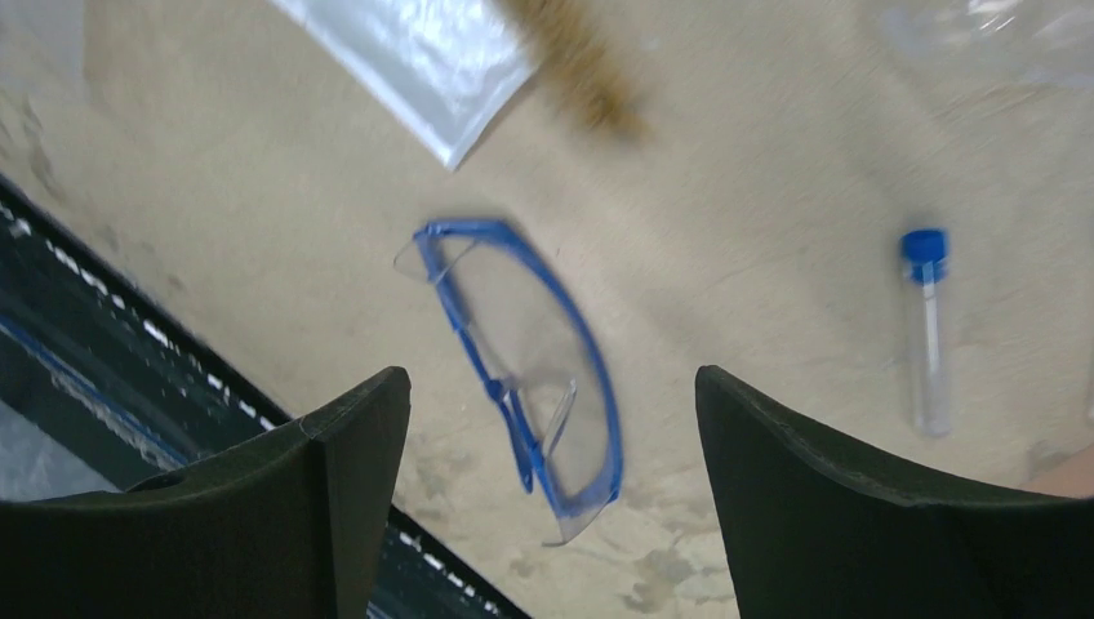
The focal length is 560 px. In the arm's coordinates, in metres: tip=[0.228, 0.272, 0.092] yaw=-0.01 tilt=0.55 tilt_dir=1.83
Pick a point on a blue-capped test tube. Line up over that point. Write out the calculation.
Blue-capped test tube: pixel (924, 244)
Going straight down, the gripper lands at: (586, 283)
Gap right in the picture ≈ 0.116 m
Gap up in the picture ≈ 0.023 m
Picture right, in the arm's axes = (cos(yaw), sin(yaw)) = (cos(-0.01), sin(-0.01)) = (1.000, -0.010)
Picture up, in the arm's axes = (-sin(yaw), cos(yaw)) = (0.010, 1.000)
Move = gap right · picture right + gap up · picture up = 0.116 · (1.000, -0.010) + 0.023 · (0.010, 1.000) = (0.116, 0.022) m
Goal = tip + move = (0.228, 0.272) + (0.116, 0.022) = (0.344, 0.294) m
Distance to move = √(0.116² + 0.022²) = 0.118 m
Lined up to begin with (within 0.02 m)? 0.118 ≥ 0.02, so no
